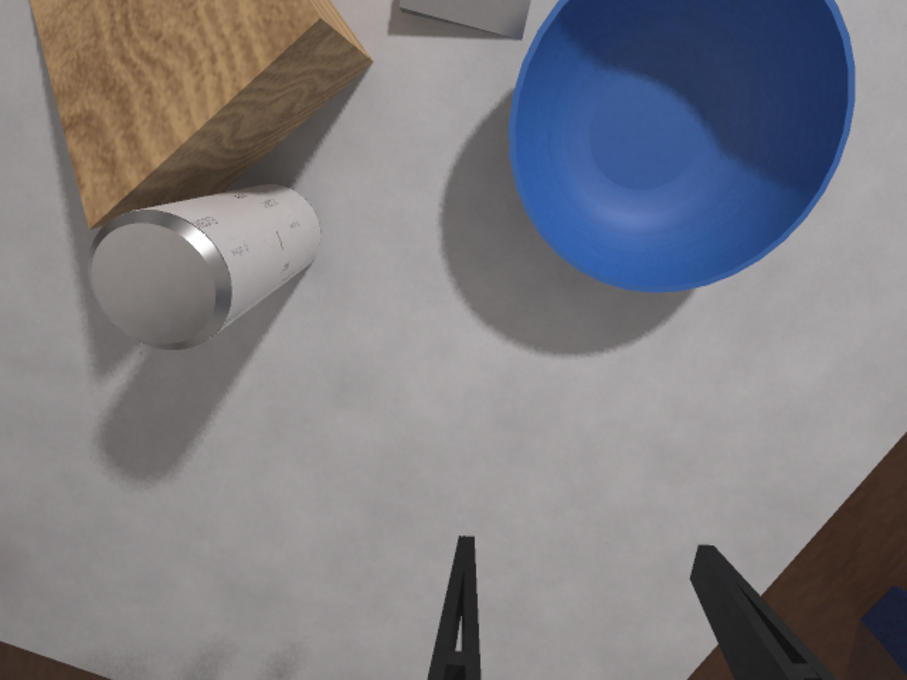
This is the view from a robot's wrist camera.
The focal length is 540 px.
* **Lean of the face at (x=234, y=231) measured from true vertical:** 0°
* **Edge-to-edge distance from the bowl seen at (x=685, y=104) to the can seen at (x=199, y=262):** 11.2 centimetres
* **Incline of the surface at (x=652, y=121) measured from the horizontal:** 0°
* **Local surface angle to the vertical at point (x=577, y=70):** 54°
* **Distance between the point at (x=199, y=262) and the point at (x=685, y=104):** 25.4 centimetres
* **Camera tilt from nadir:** 20°
